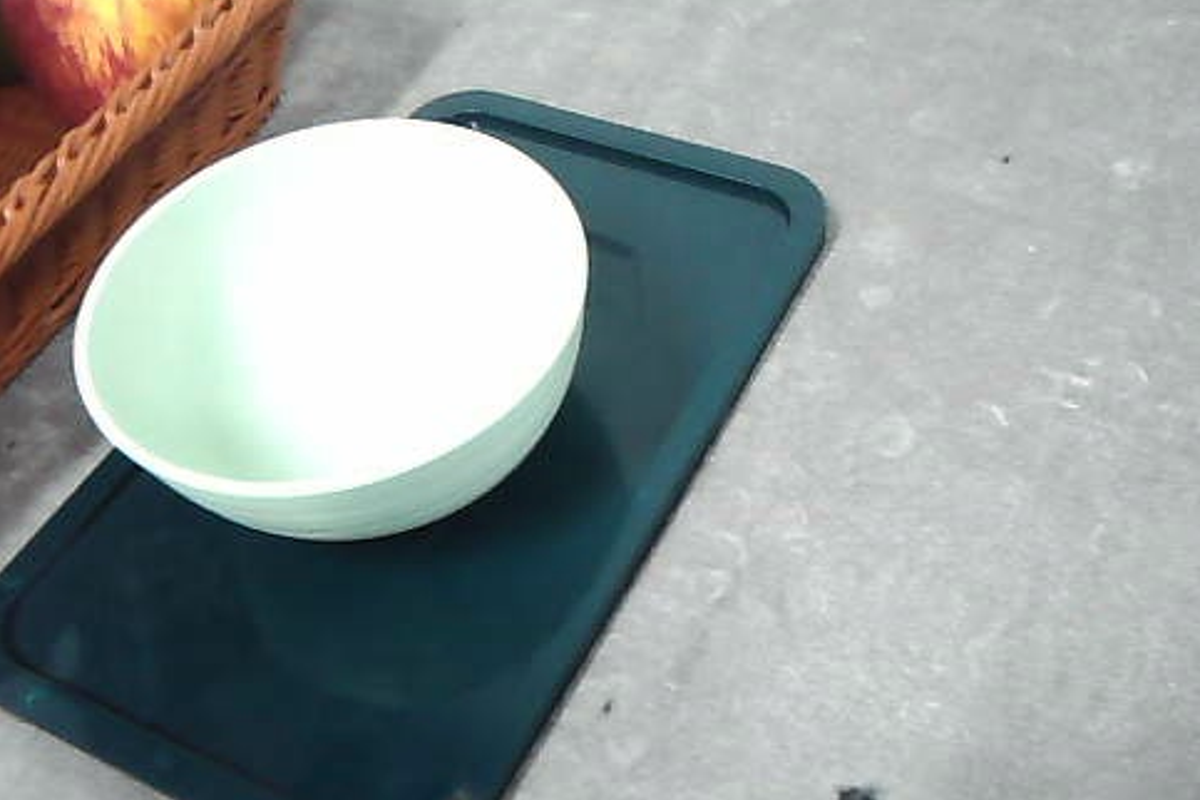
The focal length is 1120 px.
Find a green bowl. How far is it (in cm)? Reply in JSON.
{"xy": [336, 316], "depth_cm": 34.5}
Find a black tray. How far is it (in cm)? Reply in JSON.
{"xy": [657, 341], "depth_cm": 35.3}
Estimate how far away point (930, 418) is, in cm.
33.4
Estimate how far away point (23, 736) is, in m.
0.302
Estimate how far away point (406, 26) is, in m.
0.460
